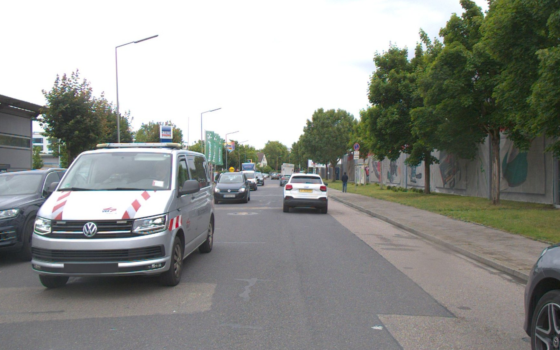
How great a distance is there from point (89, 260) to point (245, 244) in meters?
4.92

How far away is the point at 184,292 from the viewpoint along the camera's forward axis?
6.90 m

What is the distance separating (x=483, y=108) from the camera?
22.8 metres

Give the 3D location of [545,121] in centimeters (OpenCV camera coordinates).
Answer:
(690, -132, 1344)

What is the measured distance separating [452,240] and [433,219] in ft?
16.4

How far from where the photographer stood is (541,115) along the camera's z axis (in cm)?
1346

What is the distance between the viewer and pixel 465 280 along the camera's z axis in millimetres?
8016

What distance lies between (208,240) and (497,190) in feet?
52.3

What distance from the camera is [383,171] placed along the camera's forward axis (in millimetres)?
54935

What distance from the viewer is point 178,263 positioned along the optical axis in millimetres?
7237

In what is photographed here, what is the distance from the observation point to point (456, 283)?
7.67 metres

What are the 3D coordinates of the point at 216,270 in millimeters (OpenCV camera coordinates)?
(-1029, 1470, 8369)

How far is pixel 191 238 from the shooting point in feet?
26.2

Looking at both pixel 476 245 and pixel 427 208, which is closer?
pixel 476 245

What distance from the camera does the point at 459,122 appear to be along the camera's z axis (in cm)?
2244

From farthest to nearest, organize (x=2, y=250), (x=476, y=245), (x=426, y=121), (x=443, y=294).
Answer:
(x=426, y=121) → (x=476, y=245) → (x=2, y=250) → (x=443, y=294)

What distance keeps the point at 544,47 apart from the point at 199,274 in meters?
11.2

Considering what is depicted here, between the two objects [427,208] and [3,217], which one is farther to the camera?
[427,208]

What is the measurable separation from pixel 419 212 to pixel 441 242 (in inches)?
295

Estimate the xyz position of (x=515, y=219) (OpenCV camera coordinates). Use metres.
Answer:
(7.07, 1.28, 15.50)

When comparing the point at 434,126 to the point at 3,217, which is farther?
the point at 434,126

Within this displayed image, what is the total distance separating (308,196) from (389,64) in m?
15.2

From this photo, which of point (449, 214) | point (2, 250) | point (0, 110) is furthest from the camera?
point (0, 110)
